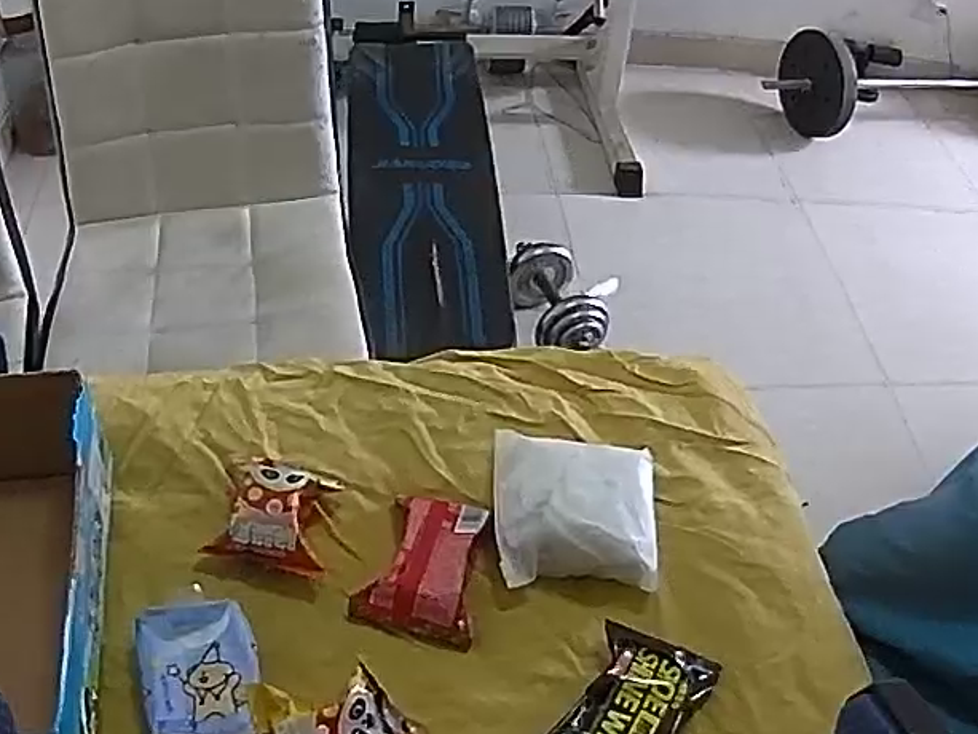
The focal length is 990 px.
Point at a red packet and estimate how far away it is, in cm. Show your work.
Location: (426, 572)
Edge pixels: (406, 638), (445, 498)
Apparent size = sqrt((445 - 406)**2 + (638 - 498)**2) = 145 px
True size ~ 9.7 cm
Distance from the camera = focal length * true size / apparent size = 990 * 9.7 / 145 = 66.2 cm
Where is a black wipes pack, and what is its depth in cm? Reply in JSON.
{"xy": [626, 723], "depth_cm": 56.2}
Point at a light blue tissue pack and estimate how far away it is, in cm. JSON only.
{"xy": [200, 683], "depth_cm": 56.5}
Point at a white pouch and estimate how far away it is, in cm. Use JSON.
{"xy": [578, 532], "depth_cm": 61.9}
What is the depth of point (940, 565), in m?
0.686
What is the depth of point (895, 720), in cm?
10.1
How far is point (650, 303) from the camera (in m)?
1.857
